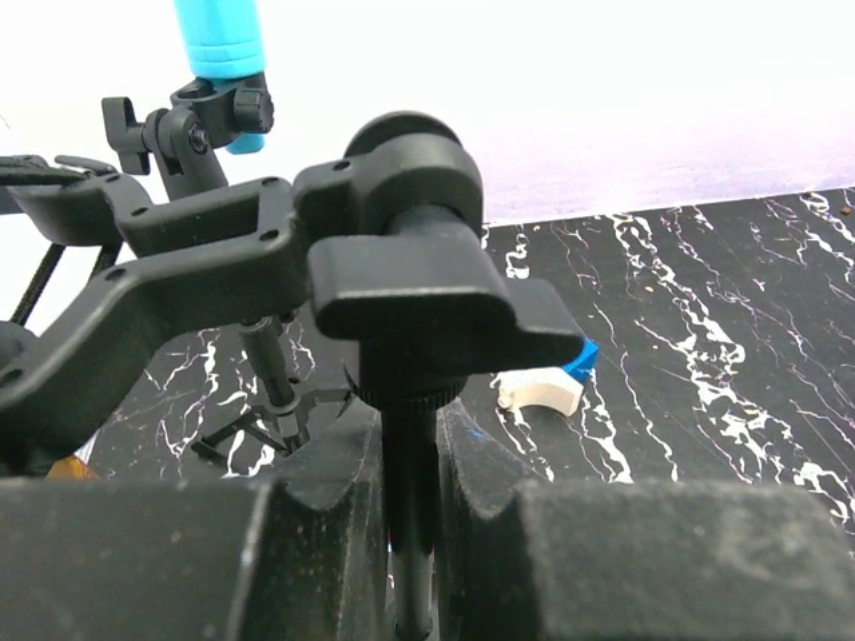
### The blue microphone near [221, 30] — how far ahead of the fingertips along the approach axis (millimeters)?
137 mm

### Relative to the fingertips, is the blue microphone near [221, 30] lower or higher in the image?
higher

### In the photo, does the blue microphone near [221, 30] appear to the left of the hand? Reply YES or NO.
YES

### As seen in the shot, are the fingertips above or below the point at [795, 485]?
above

